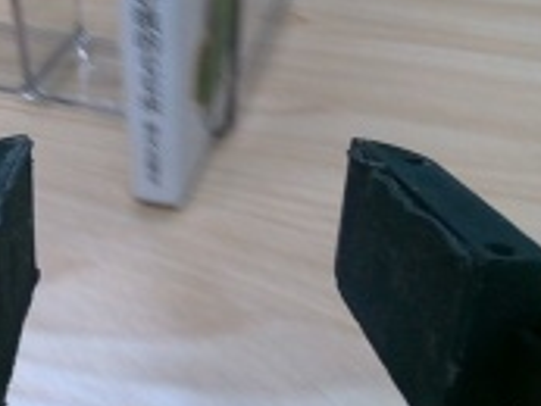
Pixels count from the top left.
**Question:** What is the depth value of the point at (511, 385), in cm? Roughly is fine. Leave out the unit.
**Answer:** 8

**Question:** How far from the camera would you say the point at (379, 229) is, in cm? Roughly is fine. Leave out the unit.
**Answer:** 10

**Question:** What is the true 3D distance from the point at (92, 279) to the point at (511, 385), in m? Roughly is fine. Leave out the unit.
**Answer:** 0.14

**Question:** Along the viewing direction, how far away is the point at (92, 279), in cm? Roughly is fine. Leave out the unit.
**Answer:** 20

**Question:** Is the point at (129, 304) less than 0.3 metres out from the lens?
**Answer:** Yes

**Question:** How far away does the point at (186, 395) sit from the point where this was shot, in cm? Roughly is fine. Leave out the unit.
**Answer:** 17

